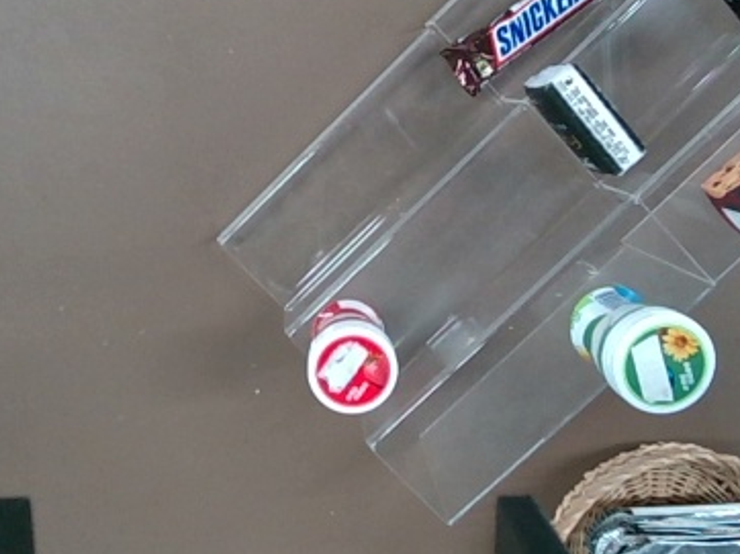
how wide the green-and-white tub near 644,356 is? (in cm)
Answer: 4.6 centimeters
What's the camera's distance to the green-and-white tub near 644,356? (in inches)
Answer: 15.1 inches
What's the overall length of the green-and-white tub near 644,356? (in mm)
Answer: 81 millimeters
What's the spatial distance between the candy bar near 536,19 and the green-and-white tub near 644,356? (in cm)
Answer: 24.1 centimeters
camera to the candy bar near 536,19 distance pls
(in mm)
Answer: 524 millimeters
